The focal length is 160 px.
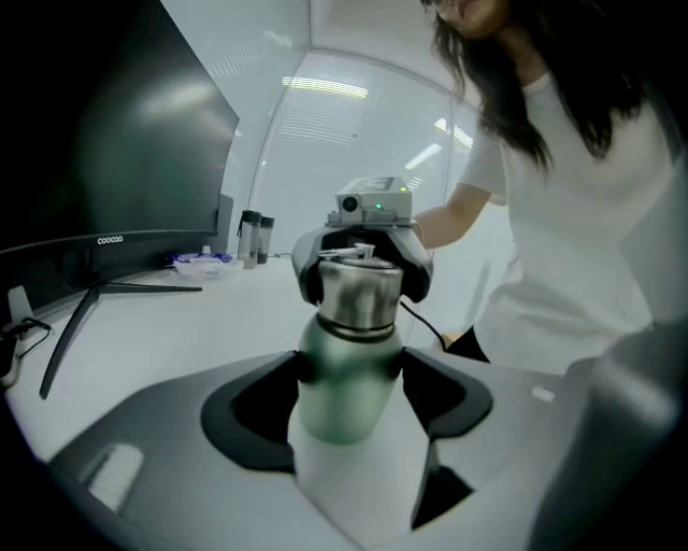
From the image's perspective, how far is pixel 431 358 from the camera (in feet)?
0.267

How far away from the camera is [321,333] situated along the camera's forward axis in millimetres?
94

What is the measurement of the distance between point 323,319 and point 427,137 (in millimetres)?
1291

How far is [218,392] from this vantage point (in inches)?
1.84

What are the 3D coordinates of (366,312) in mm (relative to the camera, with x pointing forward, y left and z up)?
(88, -11, -22)

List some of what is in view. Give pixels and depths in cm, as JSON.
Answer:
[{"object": "green metal bottle", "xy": [341, 378], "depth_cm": 8.6}]

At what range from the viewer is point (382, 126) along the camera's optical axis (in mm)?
773

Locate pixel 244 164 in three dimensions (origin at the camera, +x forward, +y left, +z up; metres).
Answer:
(0.657, 0.521, 0.561)

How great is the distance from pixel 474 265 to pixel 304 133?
1.406 meters

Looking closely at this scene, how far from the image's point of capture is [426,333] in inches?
40.70

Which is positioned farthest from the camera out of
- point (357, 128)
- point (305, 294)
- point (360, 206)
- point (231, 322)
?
point (357, 128)

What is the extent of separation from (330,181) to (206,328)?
88.0 centimetres

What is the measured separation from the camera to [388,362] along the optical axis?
93 mm

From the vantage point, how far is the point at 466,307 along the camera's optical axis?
3.489ft

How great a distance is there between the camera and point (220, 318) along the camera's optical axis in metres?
0.214

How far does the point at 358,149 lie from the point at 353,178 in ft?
0.609

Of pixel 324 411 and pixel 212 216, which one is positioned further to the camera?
pixel 212 216

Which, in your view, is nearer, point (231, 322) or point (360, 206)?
point (360, 206)
